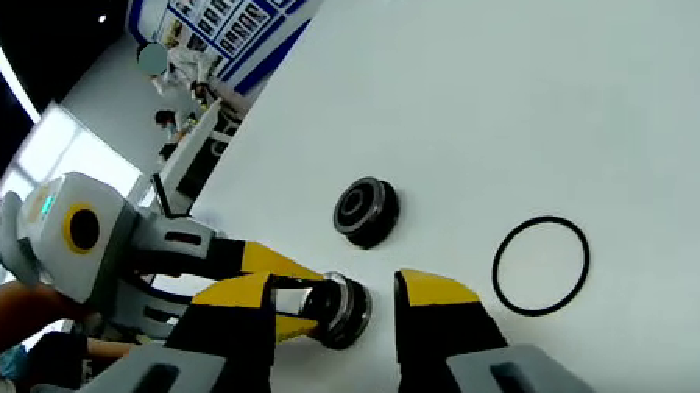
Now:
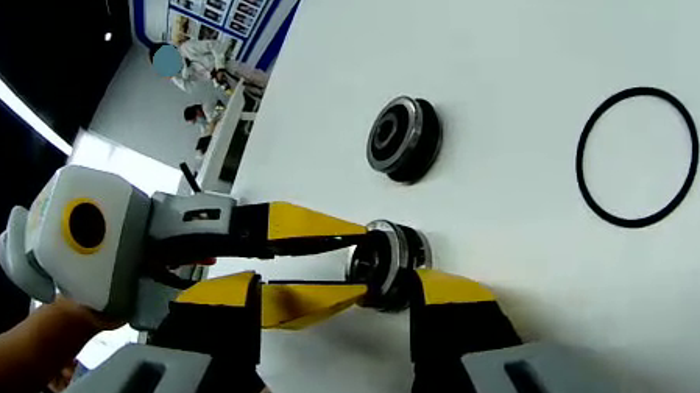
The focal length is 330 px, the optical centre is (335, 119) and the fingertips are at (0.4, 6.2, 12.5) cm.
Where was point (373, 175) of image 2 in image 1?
[335, 235]
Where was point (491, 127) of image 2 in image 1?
[438, 218]
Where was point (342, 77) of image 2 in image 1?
[320, 139]
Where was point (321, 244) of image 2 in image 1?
[284, 282]
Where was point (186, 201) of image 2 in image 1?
[169, 223]
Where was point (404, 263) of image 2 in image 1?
[349, 310]
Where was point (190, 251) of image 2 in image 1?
[167, 265]
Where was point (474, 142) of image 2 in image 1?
[422, 226]
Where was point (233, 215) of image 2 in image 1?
[211, 245]
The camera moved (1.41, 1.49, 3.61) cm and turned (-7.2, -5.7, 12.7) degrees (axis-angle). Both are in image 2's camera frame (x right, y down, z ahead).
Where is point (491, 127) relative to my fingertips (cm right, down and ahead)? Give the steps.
In image 1: (438, 218)
Lens distortion: too large to triangulate
Depth ≈ 13.1 cm
Right of the camera ≈ 6.7 cm
Down from the camera ≈ 0.3 cm
Offset = (right, down, depth) - fingertips = (6.7, 0.3, 13.1) - (0.4, 6.2, 12.5) = (6.3, -5.9, 0.6) cm
Between the fingers? no
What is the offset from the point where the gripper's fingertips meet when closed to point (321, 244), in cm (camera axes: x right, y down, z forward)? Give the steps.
In image 1: (284, 282)
Lens distortion: significant, but it mostly cancels in the depth
Corrected for the turn = (284, 282) rotated by (7.2, 5.7, -12.7) degrees = (349, 236)
Disparity in x = 349 - 321 = 28 px
Pixels from centre = 349 - 335 = 14 px
Depth = (focal length · move right - pixels from centre · move ahead) / disparity = (330 · 1.41 - 14 · 3.61) / 28 = (465.3 - 50.54) / 28 = 414.76 / 28 = 14.8 cm
Right of the camera ≈ -0.6 cm
Down from the camera ≈ 5.9 cm
Offset = (right, down, depth) - fingertips = (-0.6, 5.9, 14.8) - (0.4, 6.2, 12.5) = (-1.0, -0.3, 2.3) cm
Between the fingers? no
